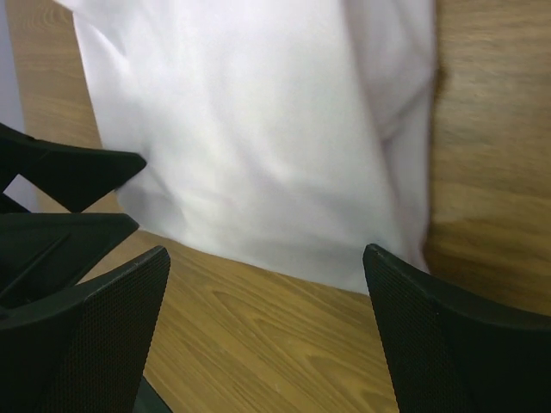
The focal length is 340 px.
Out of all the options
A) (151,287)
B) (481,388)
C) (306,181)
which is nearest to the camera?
(481,388)

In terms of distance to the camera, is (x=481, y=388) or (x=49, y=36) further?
(x=49, y=36)

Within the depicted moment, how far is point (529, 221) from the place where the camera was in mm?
111

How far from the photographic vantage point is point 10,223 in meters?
0.170

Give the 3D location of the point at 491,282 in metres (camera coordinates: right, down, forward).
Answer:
(0.078, 0.027, 0.123)

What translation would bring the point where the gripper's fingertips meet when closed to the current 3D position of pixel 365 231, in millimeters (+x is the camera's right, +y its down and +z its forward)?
(46, -9, 7)

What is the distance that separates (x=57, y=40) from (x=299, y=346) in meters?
0.418

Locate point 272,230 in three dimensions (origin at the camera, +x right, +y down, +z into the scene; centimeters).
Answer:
(-0.3, 1.2, 19.3)

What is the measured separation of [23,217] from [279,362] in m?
0.169

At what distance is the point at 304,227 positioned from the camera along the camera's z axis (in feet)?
0.581

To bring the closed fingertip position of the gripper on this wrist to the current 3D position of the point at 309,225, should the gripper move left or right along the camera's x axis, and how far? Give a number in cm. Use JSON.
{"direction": "right", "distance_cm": 2.2}

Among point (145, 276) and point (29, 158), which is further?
point (29, 158)

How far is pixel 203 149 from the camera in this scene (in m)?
0.220

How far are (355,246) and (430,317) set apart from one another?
0.077 m

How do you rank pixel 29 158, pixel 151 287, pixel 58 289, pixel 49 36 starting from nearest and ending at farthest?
pixel 151 287 → pixel 58 289 → pixel 29 158 → pixel 49 36

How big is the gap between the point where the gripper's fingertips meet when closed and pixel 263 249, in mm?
55

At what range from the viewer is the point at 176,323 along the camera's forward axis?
12.06 inches

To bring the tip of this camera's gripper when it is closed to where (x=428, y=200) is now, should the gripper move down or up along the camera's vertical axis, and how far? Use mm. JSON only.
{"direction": "up", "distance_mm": 23}

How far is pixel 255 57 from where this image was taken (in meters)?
0.173

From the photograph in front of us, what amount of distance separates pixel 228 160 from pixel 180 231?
0.081 meters

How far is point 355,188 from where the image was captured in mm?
152

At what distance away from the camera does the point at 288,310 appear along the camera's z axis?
0.200 m

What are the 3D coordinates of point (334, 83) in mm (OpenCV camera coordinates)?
(25, -54, 147)

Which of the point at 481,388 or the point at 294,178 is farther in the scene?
the point at 294,178

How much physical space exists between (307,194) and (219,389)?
19.9cm

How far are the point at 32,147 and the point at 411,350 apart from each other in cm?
27.4

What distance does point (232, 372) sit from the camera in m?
0.257
